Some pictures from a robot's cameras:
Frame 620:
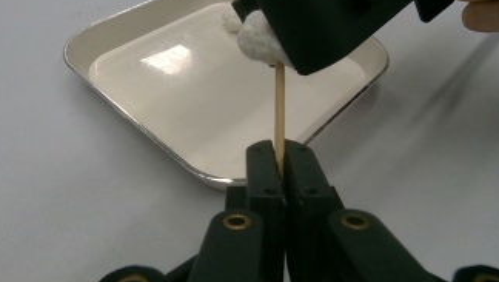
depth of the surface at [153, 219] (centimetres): 14
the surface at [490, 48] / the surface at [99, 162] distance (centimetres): 28
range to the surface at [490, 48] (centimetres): 25
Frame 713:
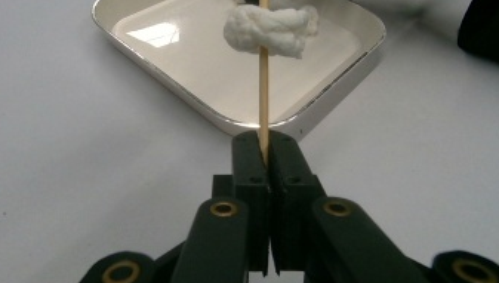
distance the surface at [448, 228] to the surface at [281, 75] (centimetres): 12
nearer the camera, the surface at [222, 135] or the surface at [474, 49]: surface at [222, 135]
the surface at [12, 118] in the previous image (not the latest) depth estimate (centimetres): 18
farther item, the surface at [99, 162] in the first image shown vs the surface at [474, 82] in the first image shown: surface at [474, 82] in the first image shown
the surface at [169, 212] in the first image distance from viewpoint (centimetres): 15
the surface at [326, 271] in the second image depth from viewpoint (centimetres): 7
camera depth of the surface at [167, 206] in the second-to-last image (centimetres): 15
